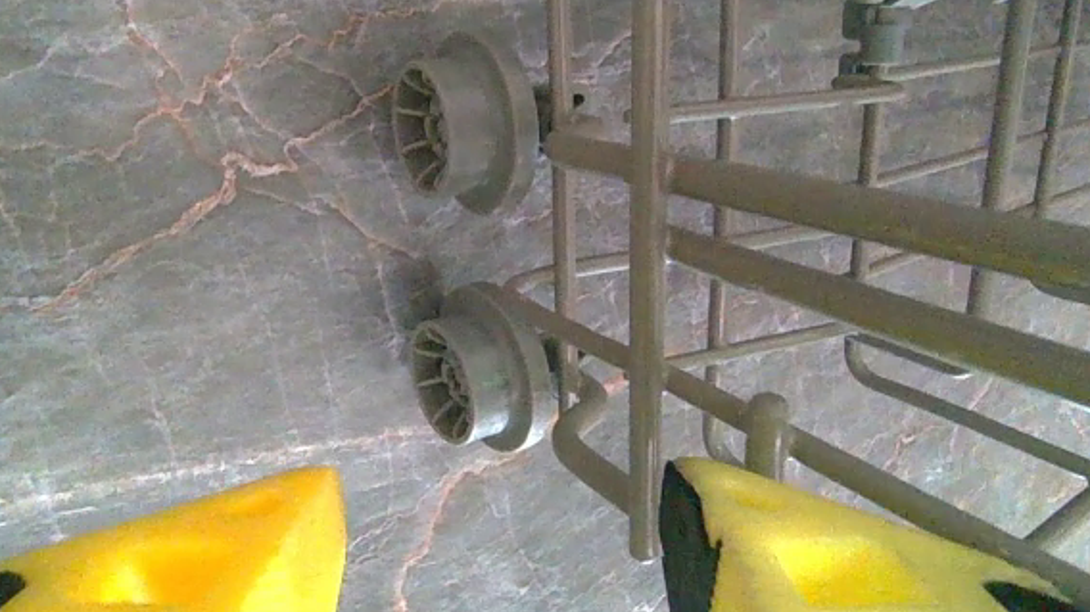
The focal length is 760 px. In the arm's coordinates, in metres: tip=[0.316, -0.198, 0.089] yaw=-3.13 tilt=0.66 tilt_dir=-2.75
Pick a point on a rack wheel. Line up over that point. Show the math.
Rack wheel: pixel (465, 102)
Spot straight below the gripper: (288, 326)
Gap right in the picture ~ 0.022 m
Gap up in the picture ~ 0.046 m
Picture right, in the arm's axes = (cos(yaw), sin(yaw)) = (cos(-3.13), sin(-3.13)) = (-1.000, -0.012)
Picture up, in the arm's axes = (-sin(yaw), cos(yaw)) = (0.012, -1.000)
Move = gap right * picture right + gap up * picture up = 0.022 * (-1.000, -0.012) + 0.046 * (0.012, -1.000) = (-0.021, -0.046) m
Goal = tip + move = (0.316, -0.198) + (-0.021, -0.046) = (0.295, -0.244) m
Length of the move = sqrt((-0.021)**2 + (-0.046)**2) = 0.051 m
Lined up before the move (within 0.02 m)? 0.051 >= 0.02, so no
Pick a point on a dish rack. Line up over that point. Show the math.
Dish rack: pixel (503, 380)
Spot straight below the gripper: (288, 326)
Gap right in the picture ~ 0.028 m
Gap up in the picture ~ -0.006 m
Picture right, in the arm's axes = (cos(yaw), sin(yaw)) = (cos(-3.13), sin(-3.13)) = (-1.000, -0.012)
Picture up, in the arm's axes = (-sin(yaw), cos(yaw)) = (0.012, -1.000)
Move = gap right * picture right + gap up * picture up = 0.028 * (-1.000, -0.012) + (-0.006) * (0.012, -1.000) = (-0.028, 0.006) m
Goal = tip + move = (0.316, -0.198) + (-0.028, 0.006) = (0.288, -0.192) m
Length of the move = sqrt((-0.028)**2 + 0.006**2) = 0.029 m
Lined up before the move (within 0.02 m)? 0.029 >= 0.02, so no
